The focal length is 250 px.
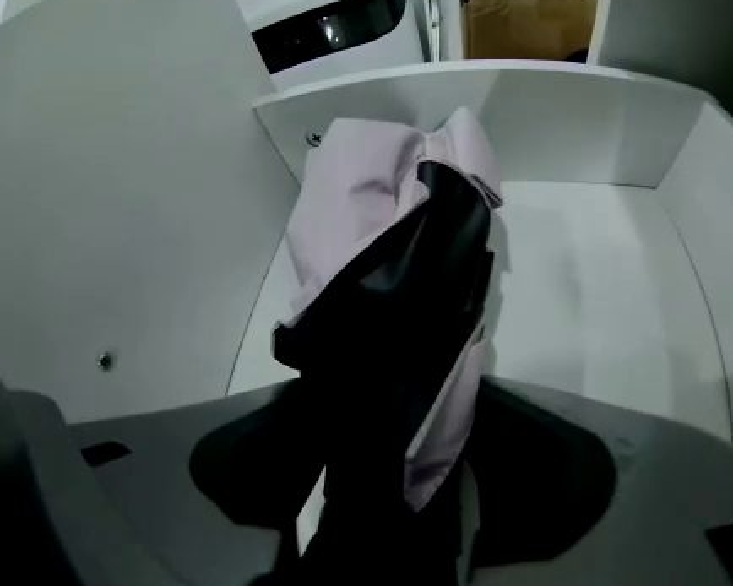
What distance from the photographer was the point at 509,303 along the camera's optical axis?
0.506 ft

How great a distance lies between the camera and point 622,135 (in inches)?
4.09

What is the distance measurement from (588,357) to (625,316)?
41 mm

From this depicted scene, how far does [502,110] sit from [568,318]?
0.472 ft

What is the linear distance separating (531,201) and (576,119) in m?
0.071

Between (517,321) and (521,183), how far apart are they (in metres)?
0.113

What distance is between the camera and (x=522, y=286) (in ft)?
0.505

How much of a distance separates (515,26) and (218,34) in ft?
0.833

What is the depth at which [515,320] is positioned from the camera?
150 millimetres

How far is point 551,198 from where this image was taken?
0.160 meters

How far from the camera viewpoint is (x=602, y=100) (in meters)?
0.092

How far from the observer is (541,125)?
4.83 inches

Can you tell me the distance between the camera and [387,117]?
0.145m

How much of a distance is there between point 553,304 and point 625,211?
10.9 centimetres

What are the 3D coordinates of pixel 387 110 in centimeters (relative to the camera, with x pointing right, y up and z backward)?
(1.2, 12.0, -14.1)

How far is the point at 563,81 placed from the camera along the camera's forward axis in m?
0.093

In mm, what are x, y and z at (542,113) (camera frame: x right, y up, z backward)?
(114, 113, -115)

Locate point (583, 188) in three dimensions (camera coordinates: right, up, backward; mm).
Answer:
(177, 80, -152)
